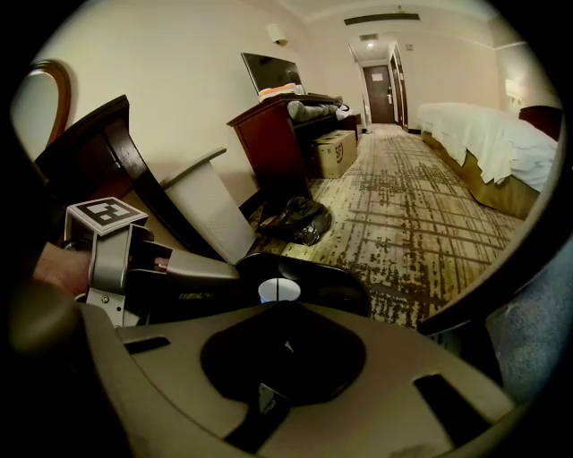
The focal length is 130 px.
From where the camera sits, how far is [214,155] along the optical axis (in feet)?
1.582

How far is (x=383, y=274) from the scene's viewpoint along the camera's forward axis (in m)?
0.448

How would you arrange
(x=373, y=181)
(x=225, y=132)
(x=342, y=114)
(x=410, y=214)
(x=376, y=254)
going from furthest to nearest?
(x=342, y=114), (x=373, y=181), (x=225, y=132), (x=410, y=214), (x=376, y=254)

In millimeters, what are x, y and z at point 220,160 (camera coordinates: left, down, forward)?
(438, -460, 773)

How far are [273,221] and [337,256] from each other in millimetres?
333

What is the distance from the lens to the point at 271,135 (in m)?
0.698

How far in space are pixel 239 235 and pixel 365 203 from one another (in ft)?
2.544

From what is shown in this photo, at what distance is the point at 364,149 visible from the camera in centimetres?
149.2

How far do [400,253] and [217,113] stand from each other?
1290 mm

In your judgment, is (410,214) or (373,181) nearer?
(410,214)

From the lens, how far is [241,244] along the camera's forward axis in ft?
2.371

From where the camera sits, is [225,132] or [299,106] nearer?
[299,106]

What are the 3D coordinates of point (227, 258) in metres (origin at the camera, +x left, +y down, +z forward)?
(0.312, 0.148, 0.664)

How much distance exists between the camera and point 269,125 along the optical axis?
656 mm

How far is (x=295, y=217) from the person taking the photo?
0.625m

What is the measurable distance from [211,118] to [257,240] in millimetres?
844

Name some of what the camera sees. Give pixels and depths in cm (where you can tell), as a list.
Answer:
- bed (483,143)
- bin (345,279)
- black bag (298,219): 63.0 cm
- cup (277,290)
- cream slanted furniture leg (210,214): 54.7 cm

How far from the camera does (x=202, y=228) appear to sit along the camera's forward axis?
0.520 meters
